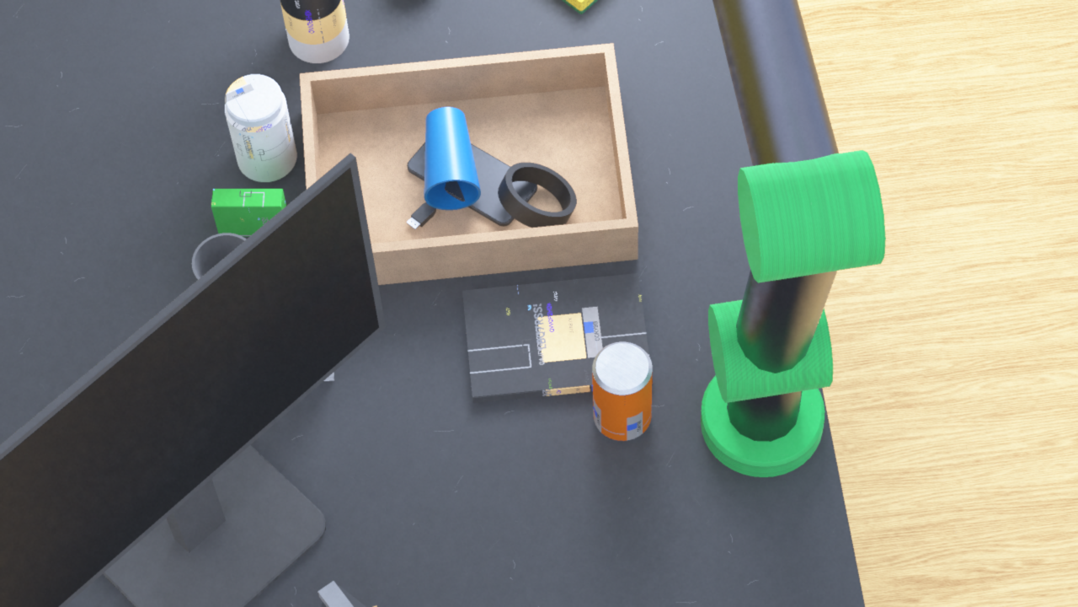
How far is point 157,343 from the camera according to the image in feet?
7.753

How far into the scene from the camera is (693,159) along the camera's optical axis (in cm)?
298.5

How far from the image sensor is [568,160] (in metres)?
2.986

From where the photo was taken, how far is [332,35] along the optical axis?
3.034 meters

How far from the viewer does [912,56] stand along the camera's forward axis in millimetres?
3840

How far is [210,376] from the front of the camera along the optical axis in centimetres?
248.8

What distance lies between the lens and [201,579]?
2723 mm

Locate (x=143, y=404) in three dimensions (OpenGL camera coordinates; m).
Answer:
(-0.388, -0.099, -2.419)

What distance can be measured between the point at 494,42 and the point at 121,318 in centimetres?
58.2

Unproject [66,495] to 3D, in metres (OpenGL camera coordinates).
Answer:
(-0.464, -0.188, -2.419)

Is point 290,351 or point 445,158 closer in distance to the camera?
point 290,351

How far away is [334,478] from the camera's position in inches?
109.85

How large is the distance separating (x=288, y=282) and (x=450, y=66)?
57.3cm

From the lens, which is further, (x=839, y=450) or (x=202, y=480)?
(x=839, y=450)

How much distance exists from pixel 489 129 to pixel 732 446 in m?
0.529

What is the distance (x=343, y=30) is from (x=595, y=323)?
509mm

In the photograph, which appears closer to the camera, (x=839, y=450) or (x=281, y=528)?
(x=281, y=528)
